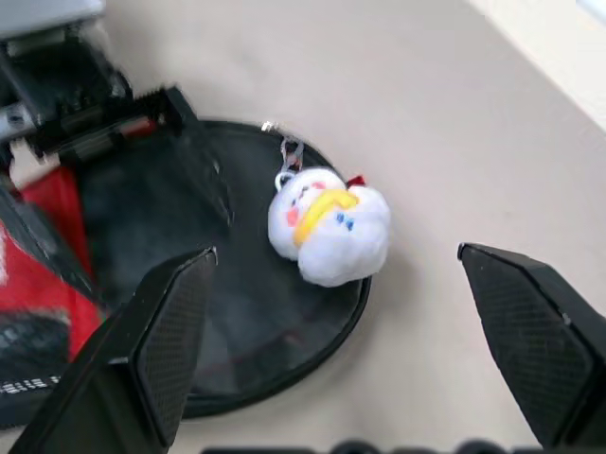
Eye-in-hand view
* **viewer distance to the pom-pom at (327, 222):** 17.9 cm
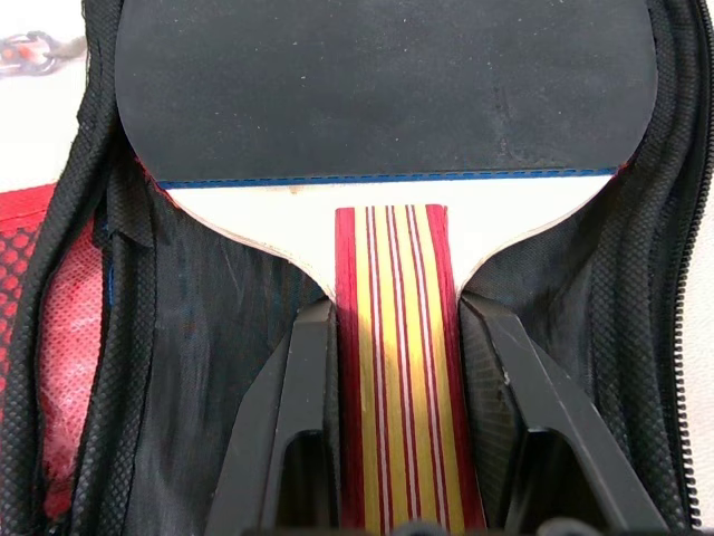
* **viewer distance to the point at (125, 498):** 9.6 cm
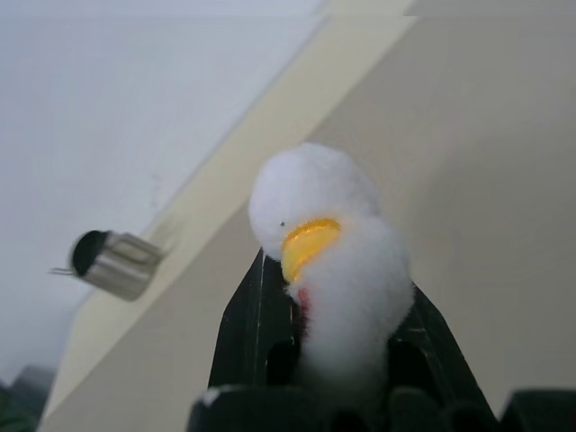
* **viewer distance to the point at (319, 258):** 6.3 cm
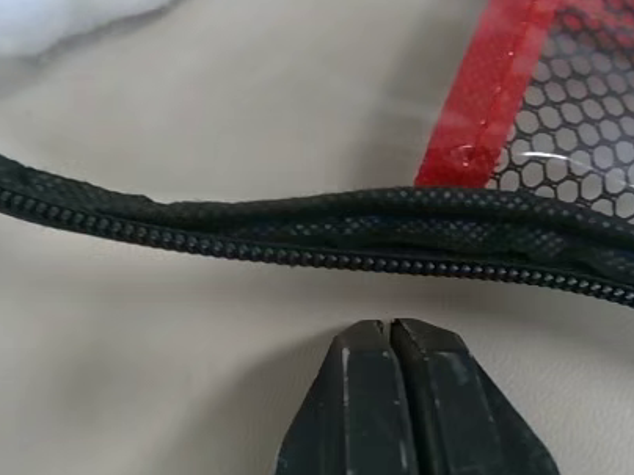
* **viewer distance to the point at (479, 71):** 10.0 cm
